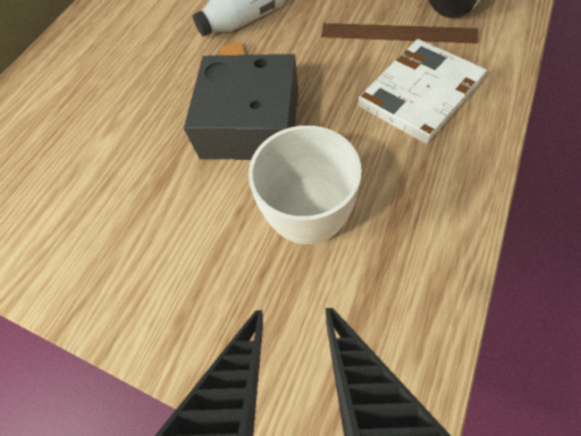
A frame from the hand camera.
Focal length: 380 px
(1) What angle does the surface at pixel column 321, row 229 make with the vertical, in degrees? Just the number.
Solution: 5
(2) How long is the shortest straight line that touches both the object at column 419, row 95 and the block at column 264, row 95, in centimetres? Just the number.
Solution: 7.5
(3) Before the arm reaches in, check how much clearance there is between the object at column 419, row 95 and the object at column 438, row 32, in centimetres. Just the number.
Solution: 1.5
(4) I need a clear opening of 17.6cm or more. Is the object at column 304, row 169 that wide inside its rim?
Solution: no
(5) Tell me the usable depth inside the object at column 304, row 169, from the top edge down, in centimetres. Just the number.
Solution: 7.2
